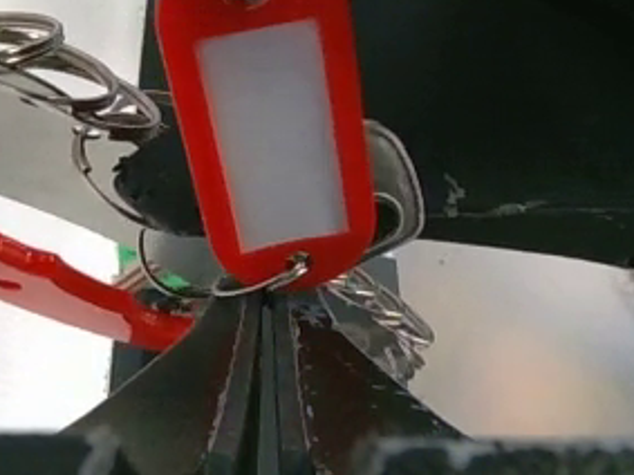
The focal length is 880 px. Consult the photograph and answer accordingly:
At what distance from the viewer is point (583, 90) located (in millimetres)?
141

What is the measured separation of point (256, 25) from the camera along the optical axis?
0.103 m

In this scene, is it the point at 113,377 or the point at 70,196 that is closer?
the point at 70,196

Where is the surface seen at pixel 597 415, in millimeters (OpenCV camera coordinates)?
(175, 110, 565)

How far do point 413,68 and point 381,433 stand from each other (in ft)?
0.246

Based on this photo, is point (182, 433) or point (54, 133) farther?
point (54, 133)

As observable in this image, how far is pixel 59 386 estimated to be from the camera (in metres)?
0.345

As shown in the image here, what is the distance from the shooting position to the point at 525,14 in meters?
0.149

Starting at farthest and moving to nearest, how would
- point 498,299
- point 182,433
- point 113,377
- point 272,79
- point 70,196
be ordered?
point 498,299
point 113,377
point 70,196
point 272,79
point 182,433

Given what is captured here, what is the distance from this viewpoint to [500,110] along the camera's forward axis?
13.7 centimetres

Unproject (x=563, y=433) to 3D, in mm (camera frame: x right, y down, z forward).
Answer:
(145, 115, 535)

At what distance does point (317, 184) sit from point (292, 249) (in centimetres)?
1.1

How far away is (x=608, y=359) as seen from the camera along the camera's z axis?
23.61 inches

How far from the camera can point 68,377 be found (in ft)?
1.144

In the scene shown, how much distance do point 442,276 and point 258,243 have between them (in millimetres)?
404

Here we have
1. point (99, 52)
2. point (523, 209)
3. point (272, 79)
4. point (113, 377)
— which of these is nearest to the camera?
point (272, 79)

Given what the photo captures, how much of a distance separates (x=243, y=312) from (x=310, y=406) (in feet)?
0.108

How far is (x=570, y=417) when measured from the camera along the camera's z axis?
546 millimetres

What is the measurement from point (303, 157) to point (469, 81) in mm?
37

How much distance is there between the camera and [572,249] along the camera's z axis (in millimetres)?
137

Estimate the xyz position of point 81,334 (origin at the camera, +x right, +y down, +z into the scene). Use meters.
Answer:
(-0.096, 0.040, 0.359)

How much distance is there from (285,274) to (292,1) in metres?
0.041

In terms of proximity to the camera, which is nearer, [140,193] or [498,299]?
[140,193]
